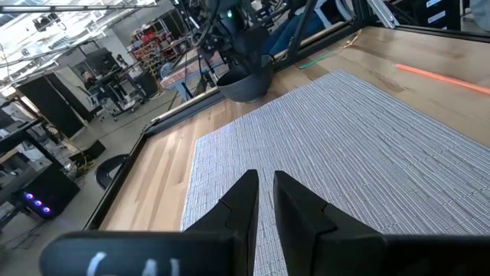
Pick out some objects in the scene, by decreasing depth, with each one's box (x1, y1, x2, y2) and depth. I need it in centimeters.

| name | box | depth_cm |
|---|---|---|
| black monitor | [85, 48, 119, 76] | 433.4 |
| black computer tower | [18, 164, 80, 219] | 312.3 |
| black office chair | [95, 154, 129, 190] | 64.5 |
| gray woven placemat | [182, 71, 490, 275] | 27.3 |

